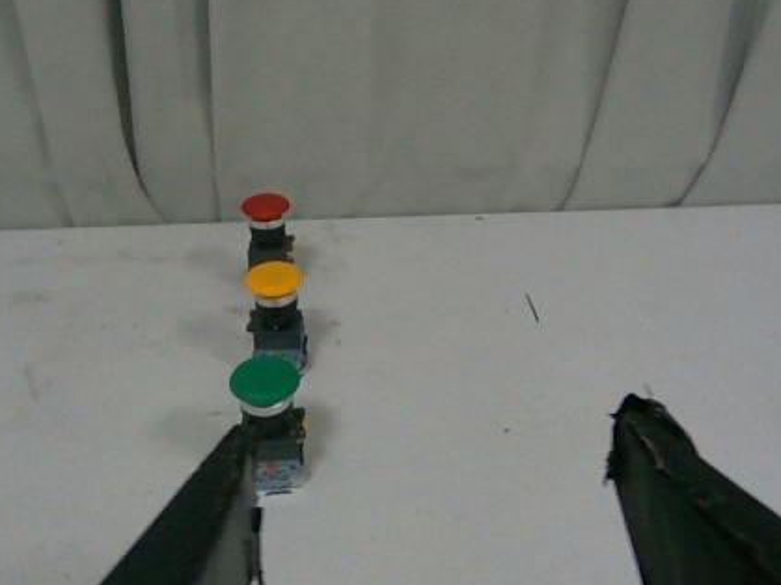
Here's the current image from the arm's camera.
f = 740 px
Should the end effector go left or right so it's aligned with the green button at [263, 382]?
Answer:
left
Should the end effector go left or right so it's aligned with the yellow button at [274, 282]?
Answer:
left
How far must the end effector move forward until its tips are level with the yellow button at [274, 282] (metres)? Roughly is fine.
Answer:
0.34
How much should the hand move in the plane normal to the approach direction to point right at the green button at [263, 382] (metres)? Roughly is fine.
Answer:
0.05 to the left, 0.19 down
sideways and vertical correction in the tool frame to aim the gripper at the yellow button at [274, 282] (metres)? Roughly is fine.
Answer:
0.05 to the left, 0.18 down
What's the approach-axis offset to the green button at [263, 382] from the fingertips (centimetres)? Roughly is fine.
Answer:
24
